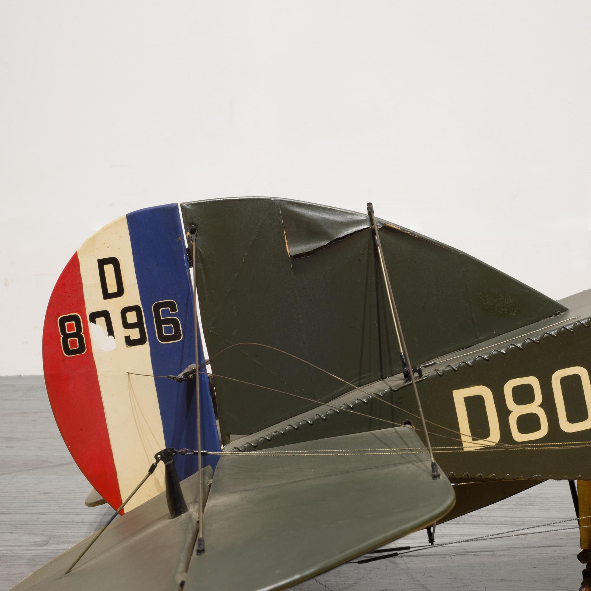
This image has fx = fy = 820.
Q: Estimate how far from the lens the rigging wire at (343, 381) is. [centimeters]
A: 57.2cm
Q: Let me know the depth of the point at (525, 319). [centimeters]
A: 58.6cm
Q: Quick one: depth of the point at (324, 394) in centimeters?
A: 57.2cm
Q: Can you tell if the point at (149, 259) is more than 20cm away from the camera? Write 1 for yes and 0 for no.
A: 1
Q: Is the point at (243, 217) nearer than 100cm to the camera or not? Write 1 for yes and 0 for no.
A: 1
